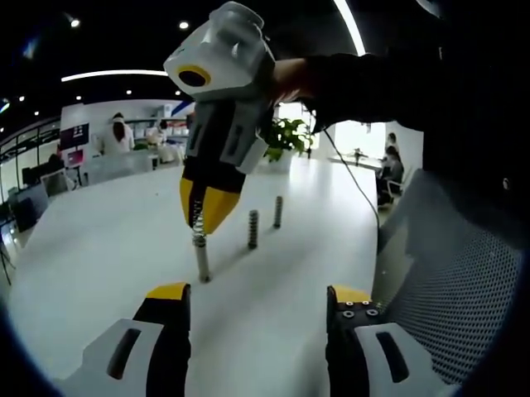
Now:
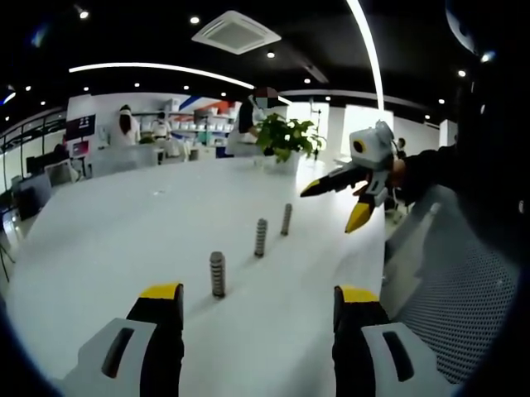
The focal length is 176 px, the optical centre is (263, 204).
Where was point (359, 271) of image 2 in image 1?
[352, 258]
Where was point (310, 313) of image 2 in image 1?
[303, 297]
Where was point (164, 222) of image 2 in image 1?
[161, 221]
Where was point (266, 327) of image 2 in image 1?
[260, 311]
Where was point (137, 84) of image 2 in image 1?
[128, 92]
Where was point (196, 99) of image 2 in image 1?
[188, 104]
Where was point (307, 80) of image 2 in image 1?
hidden
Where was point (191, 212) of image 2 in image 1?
hidden
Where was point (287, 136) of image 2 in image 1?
[279, 136]
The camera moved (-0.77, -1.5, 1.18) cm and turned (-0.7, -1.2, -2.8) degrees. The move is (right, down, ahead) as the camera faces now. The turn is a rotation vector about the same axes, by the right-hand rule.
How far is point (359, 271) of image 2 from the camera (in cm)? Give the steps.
Match in image 1: (352, 258)
Lens distortion: too large to triangulate
Depth ≈ 22.4 cm
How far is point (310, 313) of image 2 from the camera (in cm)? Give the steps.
Match in image 1: (303, 297)
Lens distortion: too large to triangulate
Depth ≈ 15.9 cm
